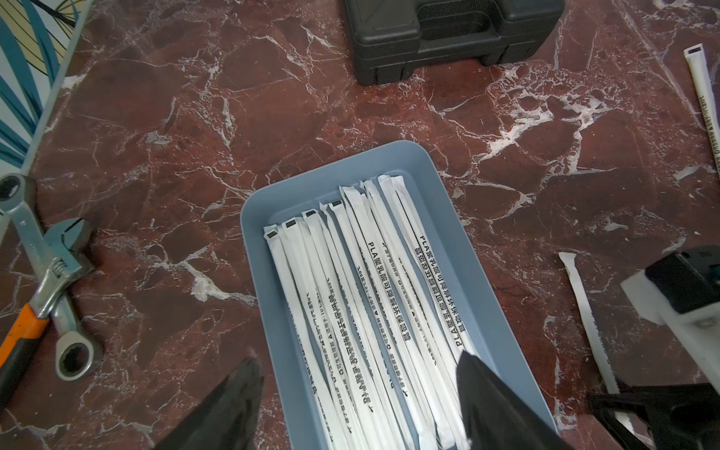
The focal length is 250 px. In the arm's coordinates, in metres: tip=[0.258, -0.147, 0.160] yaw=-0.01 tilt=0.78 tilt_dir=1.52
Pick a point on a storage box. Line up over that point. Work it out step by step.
Storage box: at (249, 241)
Spot straight below the gripper: (353, 333)
Gap right in the image ≈ -0.094 m
Gap up in the image ≈ 0.075 m
Image right, in the arm's axes = (cos(yaw), sin(yaw)) = (cos(-0.01), sin(-0.01)) = (1.000, -0.010)
Image up, in the arm's axes = (-sin(yaw), cos(yaw)) = (0.010, 1.000)
Move = gap right * image right + gap up * image up = -0.094 * (1.000, -0.010) + 0.075 * (0.010, 1.000) = (-0.093, 0.076) m
Goal = tip + move = (0.258, -0.147) + (-0.093, 0.076) = (0.165, -0.071) m
Distance to move = sqrt((-0.093)^2 + 0.076^2) = 0.120 m
Lined up before moving (within 0.02 m)? 0.120 >= 0.02, so no
